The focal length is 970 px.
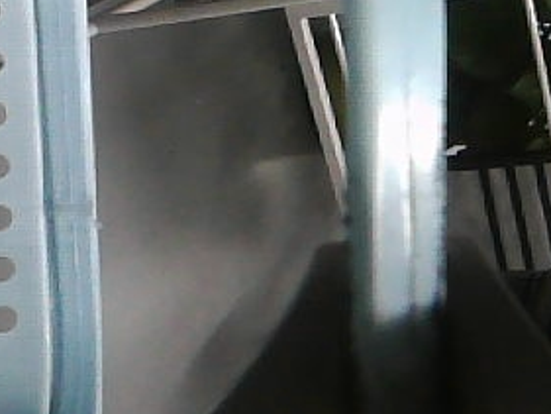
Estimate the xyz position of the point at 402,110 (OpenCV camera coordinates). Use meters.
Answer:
(0.011, -0.008, 0.084)

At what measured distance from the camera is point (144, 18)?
4.359 ft

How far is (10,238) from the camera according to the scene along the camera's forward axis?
1.040ft

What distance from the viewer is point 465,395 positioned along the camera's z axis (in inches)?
3.59

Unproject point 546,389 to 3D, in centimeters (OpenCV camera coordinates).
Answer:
(2.4, 1.6, 8.7)

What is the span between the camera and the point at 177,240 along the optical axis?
5.364ft

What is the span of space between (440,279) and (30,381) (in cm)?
25.0

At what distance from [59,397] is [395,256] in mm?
252

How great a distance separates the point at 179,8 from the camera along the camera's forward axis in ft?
4.258

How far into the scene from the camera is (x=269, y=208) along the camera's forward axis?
188.9 centimetres

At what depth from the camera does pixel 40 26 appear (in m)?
0.303

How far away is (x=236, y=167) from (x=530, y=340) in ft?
5.578

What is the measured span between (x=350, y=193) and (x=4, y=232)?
24.5cm

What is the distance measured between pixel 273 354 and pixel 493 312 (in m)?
0.023

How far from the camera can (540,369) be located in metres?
0.090

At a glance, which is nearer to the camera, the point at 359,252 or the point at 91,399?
the point at 359,252

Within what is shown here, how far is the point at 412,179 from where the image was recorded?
8.7 cm

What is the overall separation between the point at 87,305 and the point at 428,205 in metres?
0.249

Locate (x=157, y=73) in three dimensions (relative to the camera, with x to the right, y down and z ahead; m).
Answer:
(-0.190, -0.216, 1.586)
